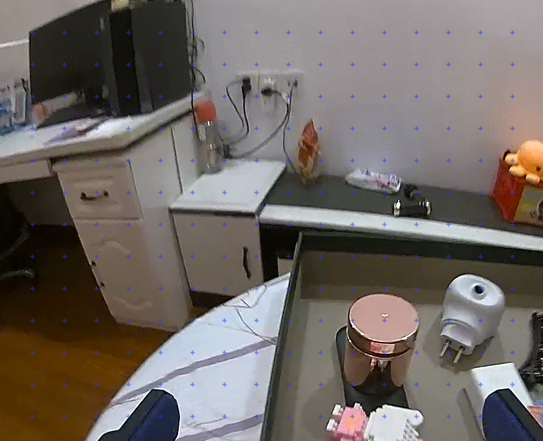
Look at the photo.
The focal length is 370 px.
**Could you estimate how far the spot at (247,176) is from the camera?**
1322 mm.

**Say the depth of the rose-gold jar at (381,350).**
199 mm.

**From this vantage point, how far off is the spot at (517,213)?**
1036 mm.

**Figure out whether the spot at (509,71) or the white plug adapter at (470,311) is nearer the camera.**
The white plug adapter at (470,311).

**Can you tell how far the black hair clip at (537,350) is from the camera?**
231 mm.

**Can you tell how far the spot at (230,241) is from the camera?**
1188 mm.

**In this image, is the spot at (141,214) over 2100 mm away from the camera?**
No.

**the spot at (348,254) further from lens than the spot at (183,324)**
No.

